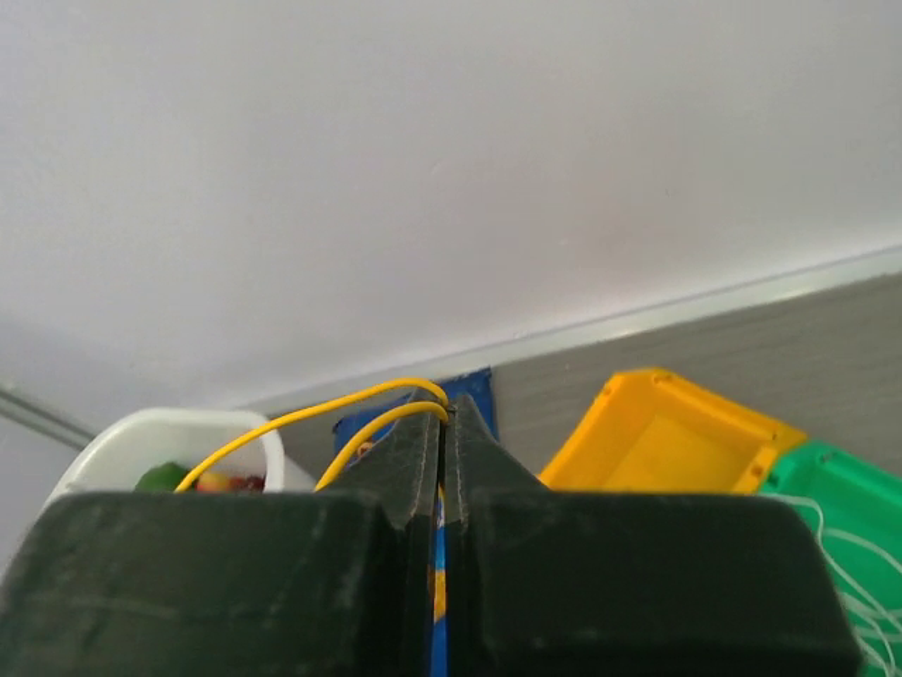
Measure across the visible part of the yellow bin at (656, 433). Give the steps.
True span ≈ 15.3 cm
Edge pixels: (575, 429), (804, 433)
Span in pixels = sqrt((804 - 575)^2 + (433 - 429)^2) = 229 px
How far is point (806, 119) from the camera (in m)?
0.383
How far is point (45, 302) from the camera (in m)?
0.580
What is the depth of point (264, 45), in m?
0.358
